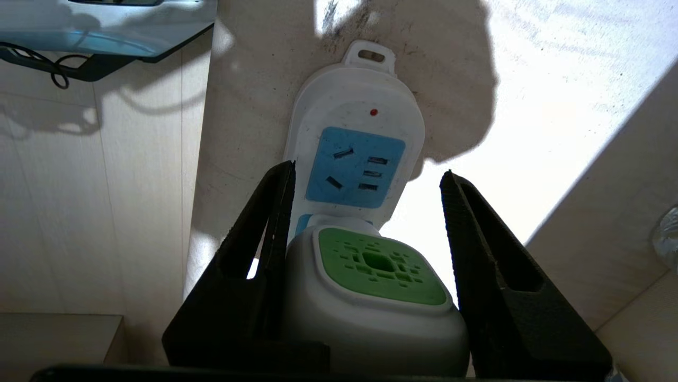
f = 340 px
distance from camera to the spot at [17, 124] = 89 cm
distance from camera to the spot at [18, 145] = 92 cm
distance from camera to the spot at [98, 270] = 118 cm
